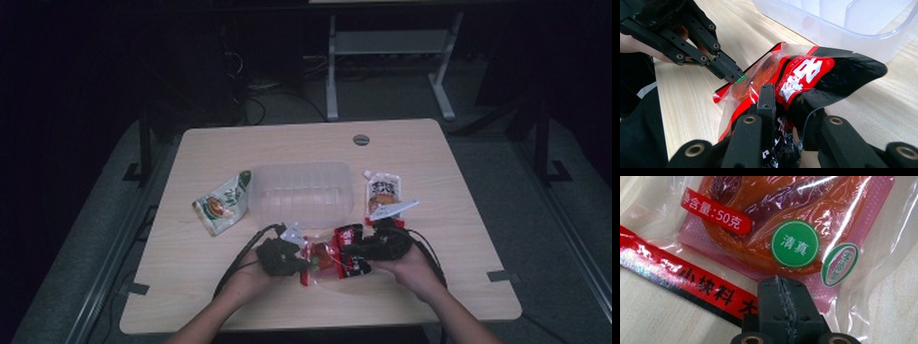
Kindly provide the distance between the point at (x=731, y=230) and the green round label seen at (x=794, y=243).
~2.3 cm
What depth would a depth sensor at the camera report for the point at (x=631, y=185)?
Looks like 12.5 cm.
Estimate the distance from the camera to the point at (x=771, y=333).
Depth: 7.2 cm.
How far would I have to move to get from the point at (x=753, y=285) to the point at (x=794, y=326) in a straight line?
Around 3.2 cm.
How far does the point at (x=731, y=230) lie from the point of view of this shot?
It's about 9.3 cm away.
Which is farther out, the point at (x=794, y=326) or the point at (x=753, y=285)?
The point at (x=753, y=285) is further.
